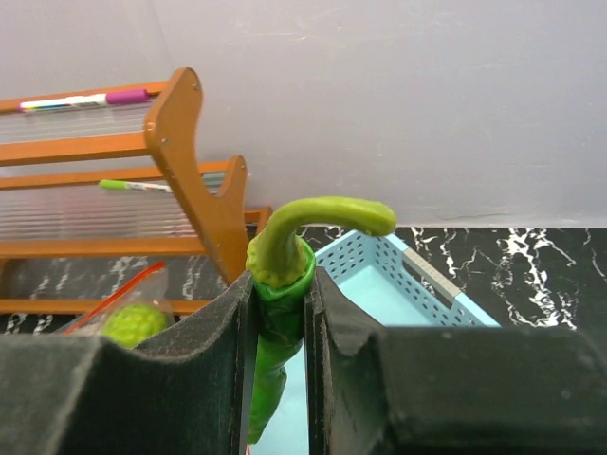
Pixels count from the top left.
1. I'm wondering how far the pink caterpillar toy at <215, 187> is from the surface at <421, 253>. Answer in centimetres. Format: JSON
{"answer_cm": null}
2. How far do you reckon the surface at <571, 430> is from the surface at <81, 418>? Answer in centimetres. Format: JSON
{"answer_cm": 4.3}
3. Of the surface at <537, 57> and the surface at <183, 398>, which has the smaller depth? Format: JSON
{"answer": "surface at <183, 398>"}
4. Where in the image can you see the wooden rack? Format: JSON
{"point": [190, 142]}
5. Locate the long green vegetable and estimate the distance from the camera (centimetres). Format: JSON
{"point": [280, 275], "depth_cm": 11.8}
